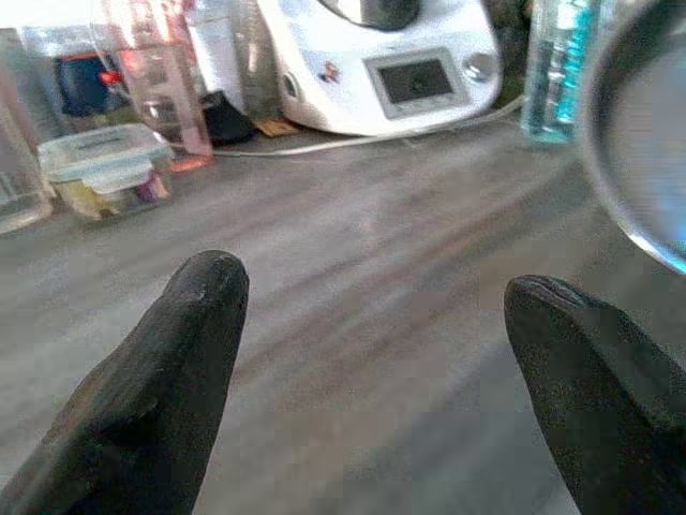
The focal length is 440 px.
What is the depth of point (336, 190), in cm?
41.8
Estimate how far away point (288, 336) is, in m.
0.24
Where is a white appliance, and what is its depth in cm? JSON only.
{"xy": [351, 77], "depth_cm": 50.5}
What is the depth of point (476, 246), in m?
0.31
